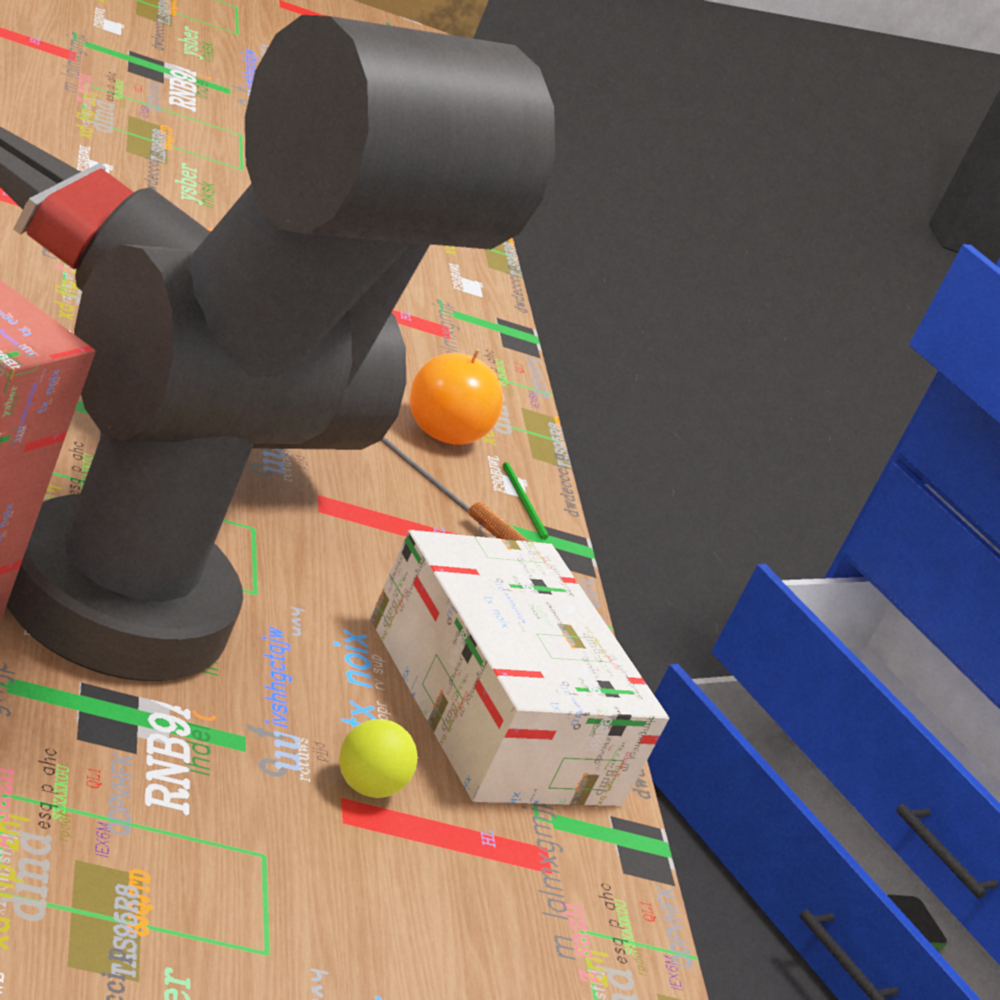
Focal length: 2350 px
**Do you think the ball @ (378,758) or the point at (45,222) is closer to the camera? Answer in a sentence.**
The ball @ (378,758) is closer.

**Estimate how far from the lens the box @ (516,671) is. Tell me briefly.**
Estimated at 123 centimeters.

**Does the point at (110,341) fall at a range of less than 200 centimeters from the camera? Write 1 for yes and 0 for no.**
1

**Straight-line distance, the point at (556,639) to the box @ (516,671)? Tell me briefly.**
roughly 5 centimeters

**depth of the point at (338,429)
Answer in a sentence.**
The point at (338,429) sits about 139 centimeters away.

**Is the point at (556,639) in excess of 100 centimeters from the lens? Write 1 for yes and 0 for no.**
1

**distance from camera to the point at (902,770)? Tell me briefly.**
About 227 centimeters from the camera.

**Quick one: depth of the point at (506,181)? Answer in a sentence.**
The depth is 104 centimeters.

